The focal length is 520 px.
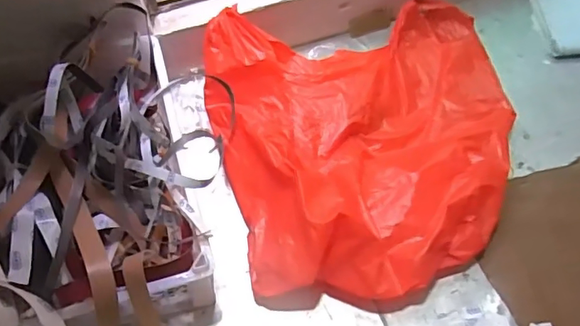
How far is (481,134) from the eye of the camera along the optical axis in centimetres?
76.7

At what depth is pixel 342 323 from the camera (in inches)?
26.71

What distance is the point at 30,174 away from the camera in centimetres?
62.2

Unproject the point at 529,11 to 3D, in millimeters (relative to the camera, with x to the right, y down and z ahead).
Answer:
(414, -264, 955)

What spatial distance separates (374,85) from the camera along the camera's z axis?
82.1 centimetres

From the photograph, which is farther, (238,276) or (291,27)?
(291,27)

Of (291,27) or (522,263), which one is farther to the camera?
(291,27)

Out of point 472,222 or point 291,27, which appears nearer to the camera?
point 472,222

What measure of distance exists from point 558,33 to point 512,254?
1.328 ft

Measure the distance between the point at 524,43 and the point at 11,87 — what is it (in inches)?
33.04

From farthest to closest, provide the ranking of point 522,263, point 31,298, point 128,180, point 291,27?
point 291,27 → point 522,263 → point 128,180 → point 31,298

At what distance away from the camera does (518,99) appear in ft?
2.832

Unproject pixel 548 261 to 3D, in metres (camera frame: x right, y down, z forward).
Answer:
(0.333, 0.128, 0.719)

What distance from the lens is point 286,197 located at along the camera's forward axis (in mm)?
679

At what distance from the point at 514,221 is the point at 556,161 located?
122mm

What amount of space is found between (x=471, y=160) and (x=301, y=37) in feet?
1.107

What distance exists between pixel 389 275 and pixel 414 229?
0.067 metres

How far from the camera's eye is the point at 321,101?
80.2 centimetres

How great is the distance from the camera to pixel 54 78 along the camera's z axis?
0.588 meters

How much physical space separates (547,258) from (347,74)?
1.233 feet

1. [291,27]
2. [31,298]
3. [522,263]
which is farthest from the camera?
[291,27]

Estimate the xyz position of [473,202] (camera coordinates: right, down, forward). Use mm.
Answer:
(229, 50, 688)

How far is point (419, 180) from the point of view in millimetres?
716
